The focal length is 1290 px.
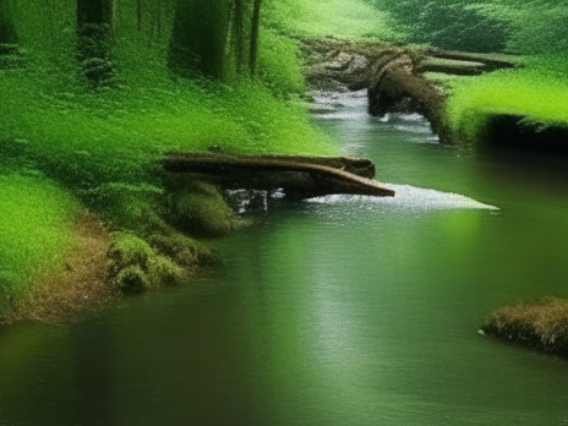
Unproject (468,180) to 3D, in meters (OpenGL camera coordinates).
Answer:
(2.76, 0.49, -19.24)

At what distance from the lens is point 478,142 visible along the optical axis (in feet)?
80.2

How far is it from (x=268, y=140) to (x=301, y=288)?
6.48 metres

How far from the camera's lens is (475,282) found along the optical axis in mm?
12084

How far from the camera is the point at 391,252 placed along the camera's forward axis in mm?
13418

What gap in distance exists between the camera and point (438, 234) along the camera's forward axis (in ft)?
47.6

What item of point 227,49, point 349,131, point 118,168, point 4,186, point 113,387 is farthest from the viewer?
point 349,131

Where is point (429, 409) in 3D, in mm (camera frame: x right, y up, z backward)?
(937, -1261, -8373)

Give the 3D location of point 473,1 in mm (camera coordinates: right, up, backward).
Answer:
(6177, 6888, -41506)

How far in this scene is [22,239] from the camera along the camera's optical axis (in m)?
10.3

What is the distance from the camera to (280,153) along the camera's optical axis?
17.4 m

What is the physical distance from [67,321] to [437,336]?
2.89 metres

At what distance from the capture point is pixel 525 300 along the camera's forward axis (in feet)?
35.4

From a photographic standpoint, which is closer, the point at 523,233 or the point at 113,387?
the point at 113,387

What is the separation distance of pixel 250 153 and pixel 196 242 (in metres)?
3.76

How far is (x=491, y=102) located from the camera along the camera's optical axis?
25.4m

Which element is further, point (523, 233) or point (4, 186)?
point (523, 233)

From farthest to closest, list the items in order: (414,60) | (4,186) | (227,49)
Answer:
1. (414,60)
2. (227,49)
3. (4,186)

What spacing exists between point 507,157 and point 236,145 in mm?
7286

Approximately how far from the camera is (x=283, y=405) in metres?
8.39

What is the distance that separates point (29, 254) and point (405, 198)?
7.51 meters

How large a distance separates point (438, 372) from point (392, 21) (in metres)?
39.3

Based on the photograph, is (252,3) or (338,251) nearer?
(338,251)
